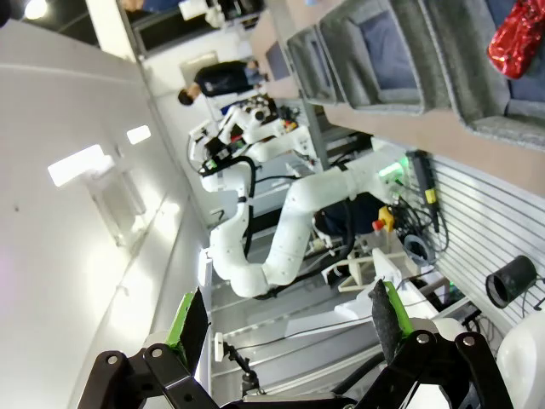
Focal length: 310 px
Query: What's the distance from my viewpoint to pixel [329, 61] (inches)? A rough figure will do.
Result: 25
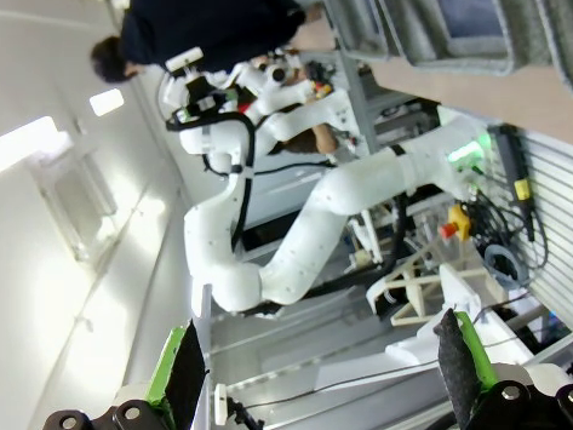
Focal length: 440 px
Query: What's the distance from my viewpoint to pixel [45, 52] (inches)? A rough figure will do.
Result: 121
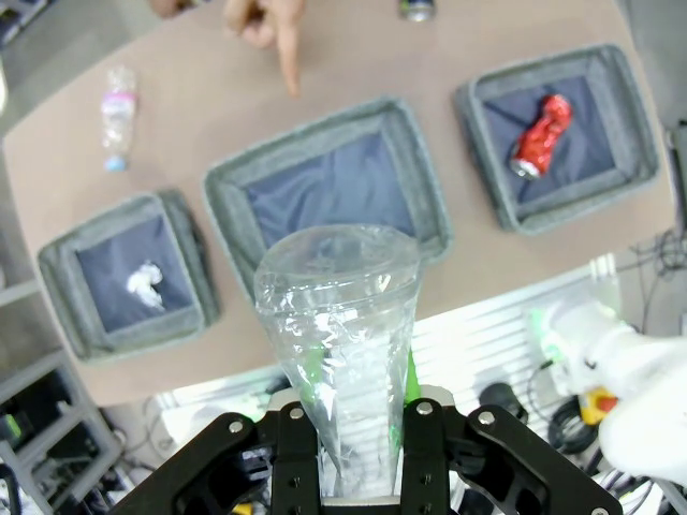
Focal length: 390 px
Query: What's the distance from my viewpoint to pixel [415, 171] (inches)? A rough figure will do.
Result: 21
